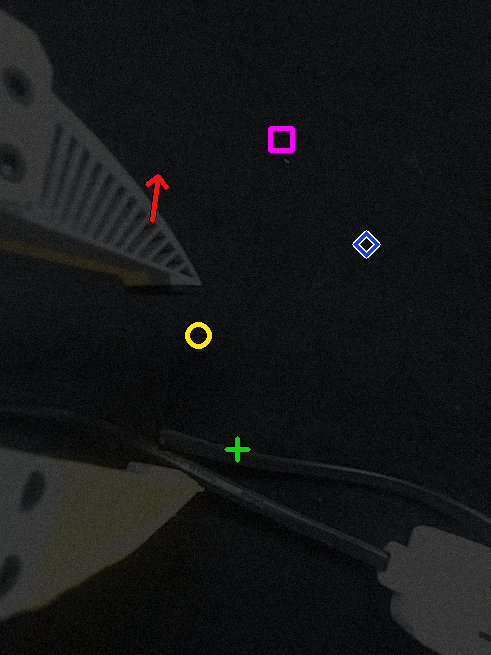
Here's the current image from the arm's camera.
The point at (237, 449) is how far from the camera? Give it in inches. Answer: Approx. 5.3 inches.
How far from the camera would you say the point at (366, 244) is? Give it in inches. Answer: Approx. 6.4 inches.
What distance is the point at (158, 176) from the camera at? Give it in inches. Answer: Approx. 6.1 inches.
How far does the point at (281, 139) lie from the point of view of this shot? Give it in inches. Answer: Approx. 6.7 inches.
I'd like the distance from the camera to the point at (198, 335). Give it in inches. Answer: Approx. 5.6 inches.
